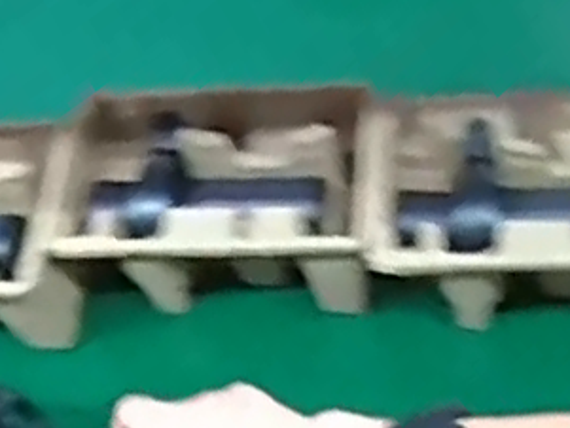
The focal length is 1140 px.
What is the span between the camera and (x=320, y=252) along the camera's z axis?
75.6cm

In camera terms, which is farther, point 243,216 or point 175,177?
point 175,177

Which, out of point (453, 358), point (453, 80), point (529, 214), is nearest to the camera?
point (529, 214)

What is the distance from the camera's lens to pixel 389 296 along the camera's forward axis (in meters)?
0.83

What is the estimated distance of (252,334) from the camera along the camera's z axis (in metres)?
0.89

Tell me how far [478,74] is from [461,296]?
1.18 meters

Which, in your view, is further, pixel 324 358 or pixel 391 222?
pixel 324 358

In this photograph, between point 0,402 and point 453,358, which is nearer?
point 0,402

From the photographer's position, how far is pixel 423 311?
2.734 feet

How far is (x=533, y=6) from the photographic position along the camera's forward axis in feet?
5.62

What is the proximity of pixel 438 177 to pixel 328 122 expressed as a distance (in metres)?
0.09

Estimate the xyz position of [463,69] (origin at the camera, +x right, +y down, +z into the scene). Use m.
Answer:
(0.298, -0.240, 1.908)

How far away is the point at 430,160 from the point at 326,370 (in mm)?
188

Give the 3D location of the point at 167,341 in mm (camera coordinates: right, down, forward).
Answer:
(-92, 101, 902)

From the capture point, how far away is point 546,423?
47.2cm

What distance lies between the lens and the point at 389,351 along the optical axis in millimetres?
861

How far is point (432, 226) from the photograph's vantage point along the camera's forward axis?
759mm

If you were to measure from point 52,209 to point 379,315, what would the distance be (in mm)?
249

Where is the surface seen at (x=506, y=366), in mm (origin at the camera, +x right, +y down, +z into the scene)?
(165, 113, 836)

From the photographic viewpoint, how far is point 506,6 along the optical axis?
1746mm

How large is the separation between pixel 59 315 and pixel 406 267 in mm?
259

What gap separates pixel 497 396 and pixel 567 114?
21.6 centimetres

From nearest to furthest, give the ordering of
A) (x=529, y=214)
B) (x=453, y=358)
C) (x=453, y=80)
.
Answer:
(x=529, y=214)
(x=453, y=358)
(x=453, y=80)
